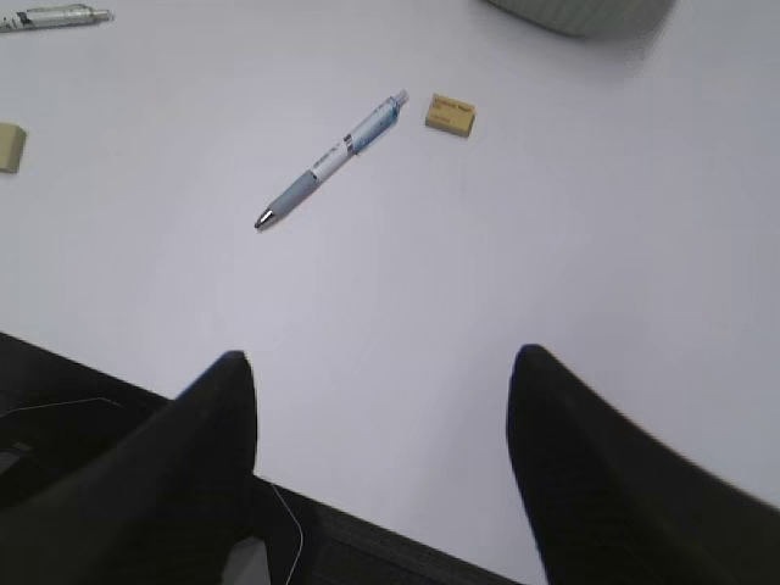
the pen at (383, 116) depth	42.5 cm
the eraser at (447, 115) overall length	3.2 cm
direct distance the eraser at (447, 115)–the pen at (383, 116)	4.6 cm
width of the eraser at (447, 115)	2.3 cm
